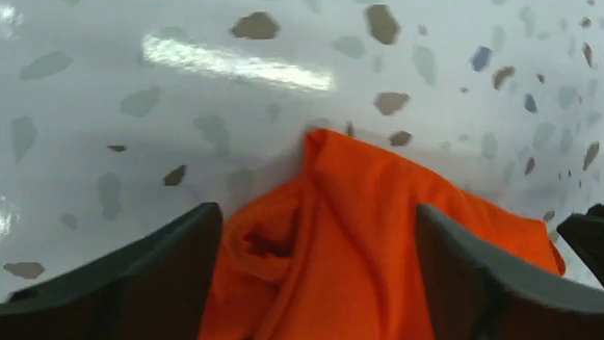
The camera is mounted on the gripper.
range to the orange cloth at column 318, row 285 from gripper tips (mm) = 36
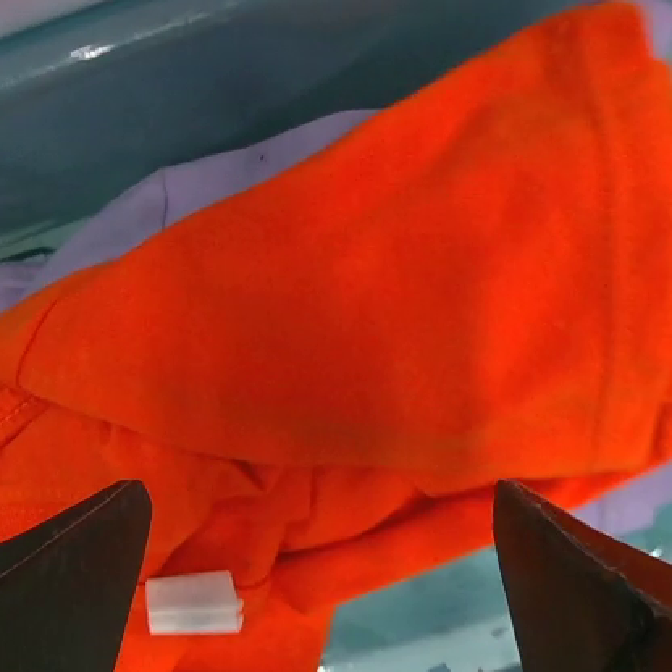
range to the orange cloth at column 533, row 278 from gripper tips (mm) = 80
